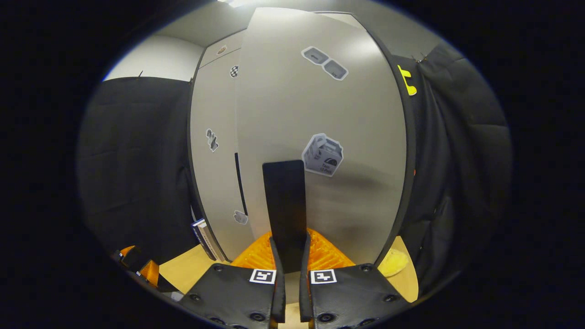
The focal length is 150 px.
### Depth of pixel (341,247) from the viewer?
Approximately 14.8 cm.

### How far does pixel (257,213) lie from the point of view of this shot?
Its depth is about 15.5 cm.

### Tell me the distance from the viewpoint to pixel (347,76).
Roughly 11.6 cm from the viewpoint.

